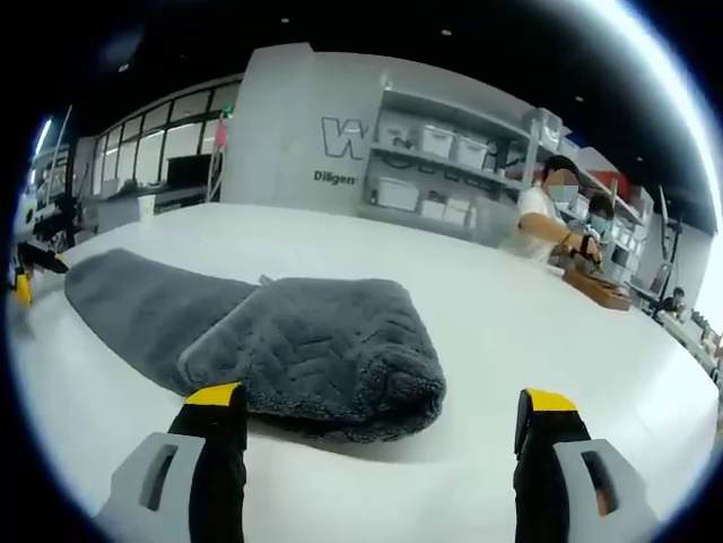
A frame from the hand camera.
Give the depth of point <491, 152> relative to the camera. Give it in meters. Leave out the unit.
2.296

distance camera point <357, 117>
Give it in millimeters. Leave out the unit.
2177

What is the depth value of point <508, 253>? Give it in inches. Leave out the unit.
37.9

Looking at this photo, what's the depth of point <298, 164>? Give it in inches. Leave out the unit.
91.9

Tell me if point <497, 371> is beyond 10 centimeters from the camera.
yes

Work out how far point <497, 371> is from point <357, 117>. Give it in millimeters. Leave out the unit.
2760

